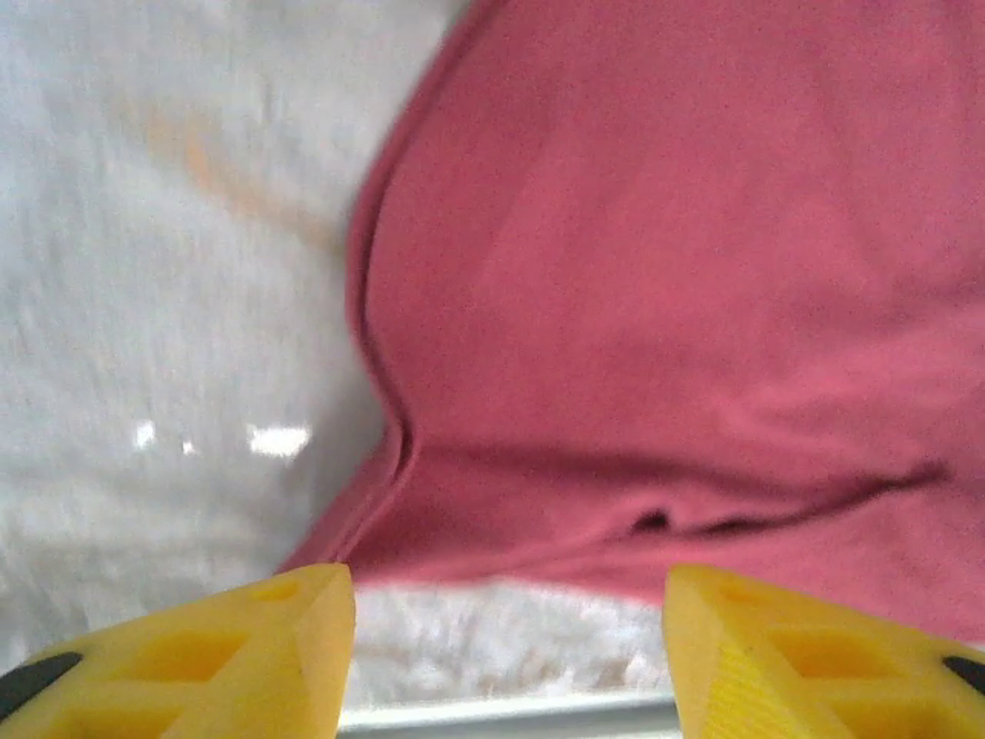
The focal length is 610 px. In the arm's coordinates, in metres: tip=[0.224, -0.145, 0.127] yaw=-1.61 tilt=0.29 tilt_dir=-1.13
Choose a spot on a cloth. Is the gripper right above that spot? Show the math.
Cloth: pixel (668, 254)
Where the gripper would land: (418, 369)
Gap right in the image ≈ 0.089 m
Gap up in the image ≈ 0.036 m
Image right, in the arm's axes = (cos(yaw), sin(yaw)) = (cos(-1.61), sin(-1.61)) = (-0.039, -0.999)
Image up, in the arm's axes = (-sin(yaw), cos(yaw)) = (0.999, -0.039)
Move = gap right × image right + gap up × image up = 0.089 × (-0.039, -0.999) + 0.036 × (0.999, -0.039) = (0.032, -0.090) m
Goal = tip + move = (0.224, -0.145) + (0.032, -0.090) = (0.256, -0.235) m
Distance to move = √(0.032² + (-0.090)²) = 0.096 m
Lined up (within 0.02 m)? 0.096 ≥ 0.02, so no
